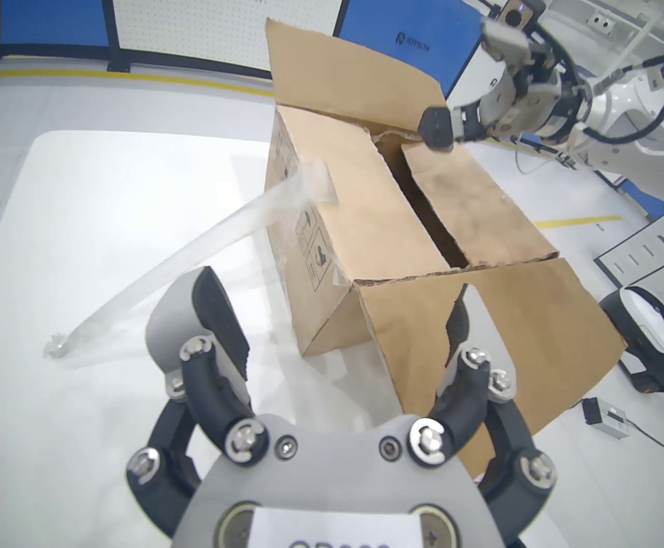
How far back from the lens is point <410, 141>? ~35.6 cm
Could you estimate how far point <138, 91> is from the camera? ~145.4 cm
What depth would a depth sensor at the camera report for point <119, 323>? ~24.1 cm
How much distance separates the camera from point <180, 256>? ~20.1 cm
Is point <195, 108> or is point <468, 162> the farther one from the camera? Point <195, 108>
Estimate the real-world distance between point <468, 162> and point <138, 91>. ~206.5 cm
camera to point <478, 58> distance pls ~229.6 cm
